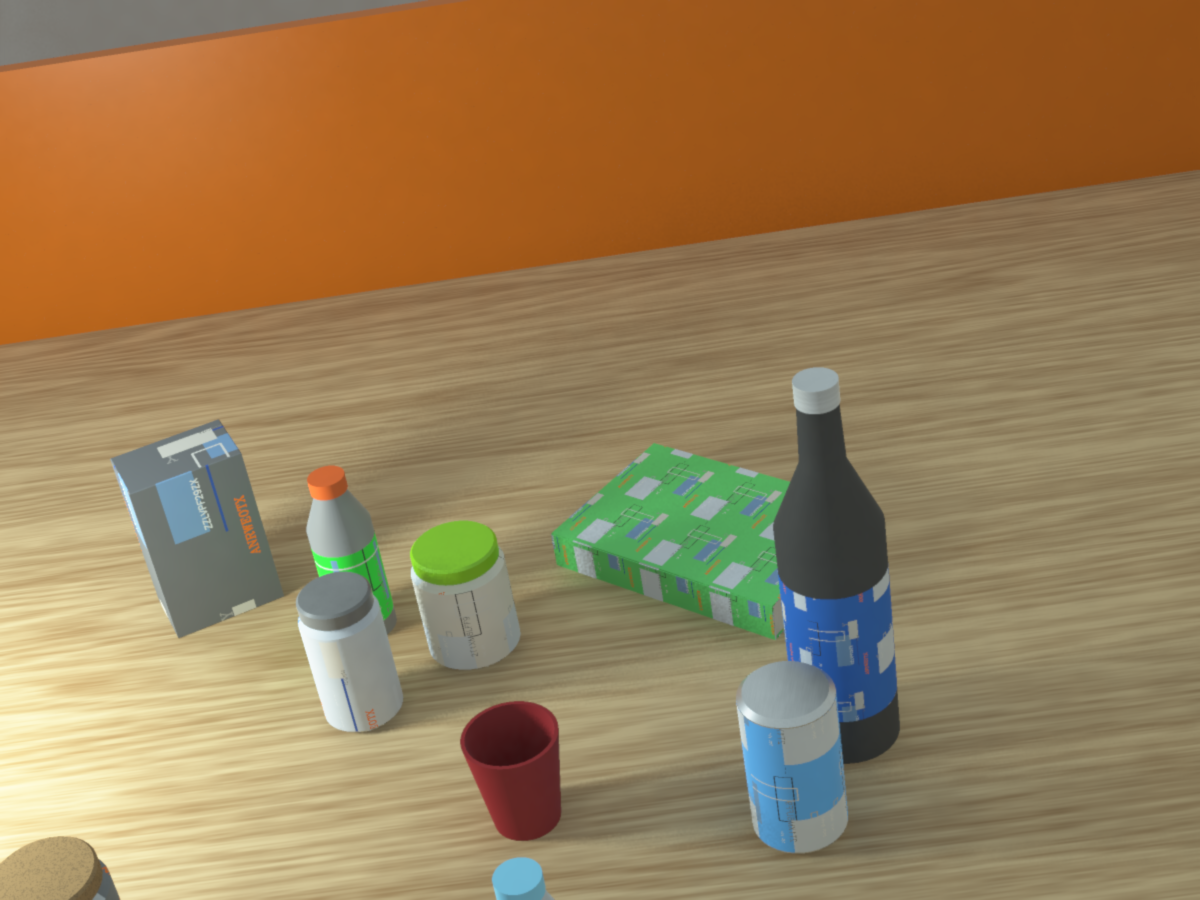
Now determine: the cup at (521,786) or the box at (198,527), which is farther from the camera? the box
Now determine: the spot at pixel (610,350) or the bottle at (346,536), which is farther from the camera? the spot at pixel (610,350)
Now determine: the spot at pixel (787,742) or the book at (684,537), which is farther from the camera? the book at (684,537)
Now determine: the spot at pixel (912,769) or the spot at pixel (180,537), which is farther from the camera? the spot at pixel (180,537)
